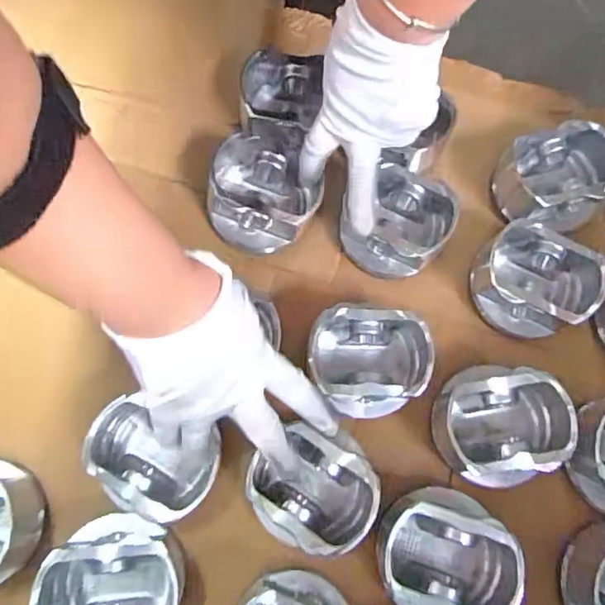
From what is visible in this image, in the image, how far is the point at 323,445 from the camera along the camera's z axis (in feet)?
1.289

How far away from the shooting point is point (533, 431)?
1.459ft

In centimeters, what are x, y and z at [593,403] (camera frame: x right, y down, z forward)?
(24.9, 8.7, 46.3)

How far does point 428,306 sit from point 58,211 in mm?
345

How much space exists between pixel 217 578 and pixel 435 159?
417 mm

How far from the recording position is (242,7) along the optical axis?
56.2cm

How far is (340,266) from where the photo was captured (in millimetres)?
503

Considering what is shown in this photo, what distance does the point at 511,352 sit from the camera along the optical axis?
47.4 cm

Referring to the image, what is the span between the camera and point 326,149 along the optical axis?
41.9 cm

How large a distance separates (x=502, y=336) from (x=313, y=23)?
372 millimetres

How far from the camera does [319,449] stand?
1.309 ft

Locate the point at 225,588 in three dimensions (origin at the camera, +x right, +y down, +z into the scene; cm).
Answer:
(-6.3, 23.1, 43.8)

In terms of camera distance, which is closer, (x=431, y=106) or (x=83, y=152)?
(x=83, y=152)

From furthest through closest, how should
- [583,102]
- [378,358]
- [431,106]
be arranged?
[583,102] → [378,358] → [431,106]

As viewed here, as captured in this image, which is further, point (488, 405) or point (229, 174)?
point (229, 174)

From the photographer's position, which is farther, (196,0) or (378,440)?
(196,0)

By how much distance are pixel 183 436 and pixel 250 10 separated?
43.9 centimetres

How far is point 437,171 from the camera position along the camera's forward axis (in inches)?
20.65

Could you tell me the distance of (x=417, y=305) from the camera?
1.611 ft

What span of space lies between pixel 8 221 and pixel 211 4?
0.437 metres

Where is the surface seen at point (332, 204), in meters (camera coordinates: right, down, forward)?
(0.027, -0.088, 0.488)

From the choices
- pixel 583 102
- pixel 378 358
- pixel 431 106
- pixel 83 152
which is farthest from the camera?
pixel 583 102

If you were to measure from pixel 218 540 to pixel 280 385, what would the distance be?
17.0 cm
